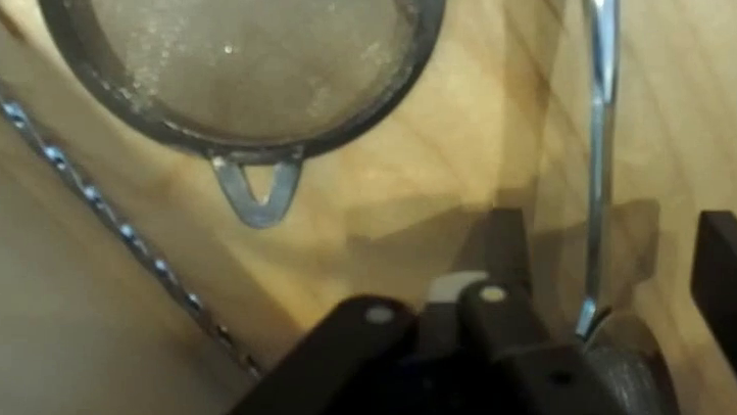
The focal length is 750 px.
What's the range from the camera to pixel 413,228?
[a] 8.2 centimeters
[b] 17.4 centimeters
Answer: [b] 17.4 centimeters
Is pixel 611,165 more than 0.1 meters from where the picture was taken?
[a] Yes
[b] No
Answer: [a] Yes
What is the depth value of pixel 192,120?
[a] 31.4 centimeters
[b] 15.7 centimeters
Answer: [b] 15.7 centimeters
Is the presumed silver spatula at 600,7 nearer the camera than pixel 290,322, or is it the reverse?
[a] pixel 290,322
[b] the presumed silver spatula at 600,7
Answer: [b] the presumed silver spatula at 600,7
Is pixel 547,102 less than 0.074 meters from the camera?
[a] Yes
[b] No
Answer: [b] No
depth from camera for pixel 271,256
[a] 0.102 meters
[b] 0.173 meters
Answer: [b] 0.173 meters
